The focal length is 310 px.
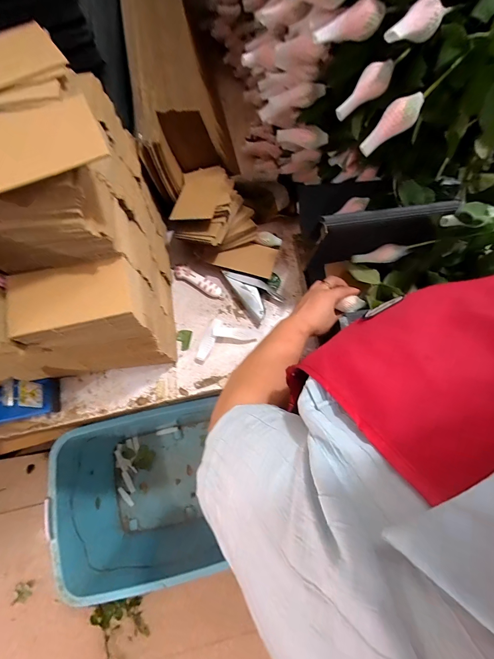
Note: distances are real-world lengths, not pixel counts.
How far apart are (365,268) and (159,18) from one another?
558mm

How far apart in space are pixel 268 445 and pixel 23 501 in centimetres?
153.8

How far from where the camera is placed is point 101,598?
2.794 feet

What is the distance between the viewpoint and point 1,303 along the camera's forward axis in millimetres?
370

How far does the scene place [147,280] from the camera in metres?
0.465

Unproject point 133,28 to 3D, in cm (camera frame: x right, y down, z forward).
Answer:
(-18.7, -49.5, 51.0)

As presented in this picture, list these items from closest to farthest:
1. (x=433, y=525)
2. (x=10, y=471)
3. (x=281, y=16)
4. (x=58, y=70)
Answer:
(x=433, y=525) < (x=58, y=70) < (x=281, y=16) < (x=10, y=471)

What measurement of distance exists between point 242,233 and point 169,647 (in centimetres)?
153.7

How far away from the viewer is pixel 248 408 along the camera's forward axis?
296 mm

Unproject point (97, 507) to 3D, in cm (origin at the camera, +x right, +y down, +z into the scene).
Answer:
(-55.0, 65.4, 114.4)

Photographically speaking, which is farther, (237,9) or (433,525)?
(237,9)

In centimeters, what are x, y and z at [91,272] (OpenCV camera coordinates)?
(-19.4, -7.1, 38.8)

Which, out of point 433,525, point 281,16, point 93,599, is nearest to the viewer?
point 433,525

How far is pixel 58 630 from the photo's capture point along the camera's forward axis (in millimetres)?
1213

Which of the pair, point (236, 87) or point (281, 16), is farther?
point (236, 87)

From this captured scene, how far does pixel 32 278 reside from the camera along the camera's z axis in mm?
383

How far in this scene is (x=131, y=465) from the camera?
129.6cm

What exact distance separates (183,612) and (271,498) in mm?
1473

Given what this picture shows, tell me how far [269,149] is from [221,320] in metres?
0.385

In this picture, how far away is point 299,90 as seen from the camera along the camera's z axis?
46.4 centimetres

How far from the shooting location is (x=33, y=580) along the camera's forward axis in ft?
4.016

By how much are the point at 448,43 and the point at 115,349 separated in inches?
22.69
